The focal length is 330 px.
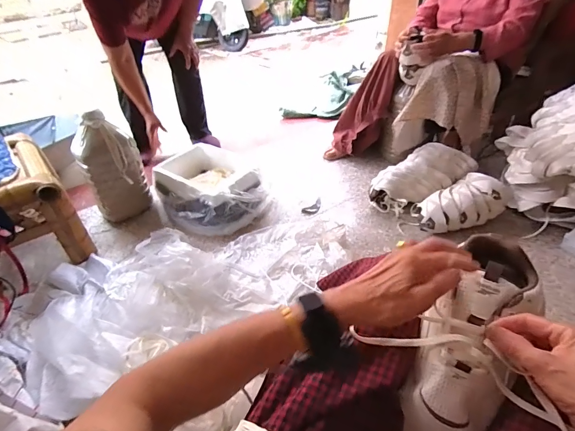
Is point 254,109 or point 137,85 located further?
point 254,109

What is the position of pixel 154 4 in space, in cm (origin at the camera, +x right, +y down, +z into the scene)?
(-47.7, -75.8, 117.2)

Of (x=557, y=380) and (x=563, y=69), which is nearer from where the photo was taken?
(x=557, y=380)

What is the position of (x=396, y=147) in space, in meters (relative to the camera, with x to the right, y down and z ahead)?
(0.441, -0.276, 1.385)

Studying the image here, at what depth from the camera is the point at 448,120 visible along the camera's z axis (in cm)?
124.5

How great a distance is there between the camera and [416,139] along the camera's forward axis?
4.545ft

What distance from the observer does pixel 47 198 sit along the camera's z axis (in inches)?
37.68

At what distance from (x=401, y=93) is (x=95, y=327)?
4.260 feet

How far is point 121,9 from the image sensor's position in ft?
3.760

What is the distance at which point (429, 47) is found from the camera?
1188 millimetres

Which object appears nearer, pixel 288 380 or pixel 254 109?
pixel 288 380

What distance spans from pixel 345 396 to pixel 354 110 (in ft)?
4.255

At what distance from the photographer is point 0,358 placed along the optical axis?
754mm

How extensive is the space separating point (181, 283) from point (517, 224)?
1108 mm

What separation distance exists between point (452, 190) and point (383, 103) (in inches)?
18.68

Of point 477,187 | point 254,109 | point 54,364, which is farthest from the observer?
point 254,109

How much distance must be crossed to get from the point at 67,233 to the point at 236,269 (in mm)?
553

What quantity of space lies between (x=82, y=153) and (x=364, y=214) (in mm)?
1007

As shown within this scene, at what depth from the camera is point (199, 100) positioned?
64.91 inches

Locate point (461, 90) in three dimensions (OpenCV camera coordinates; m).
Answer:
(0.596, -0.433, 1.184)

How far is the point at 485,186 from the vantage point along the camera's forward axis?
1.125 m

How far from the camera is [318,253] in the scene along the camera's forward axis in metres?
1.066

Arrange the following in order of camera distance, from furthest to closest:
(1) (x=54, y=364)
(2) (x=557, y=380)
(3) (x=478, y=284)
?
(1) (x=54, y=364), (3) (x=478, y=284), (2) (x=557, y=380)
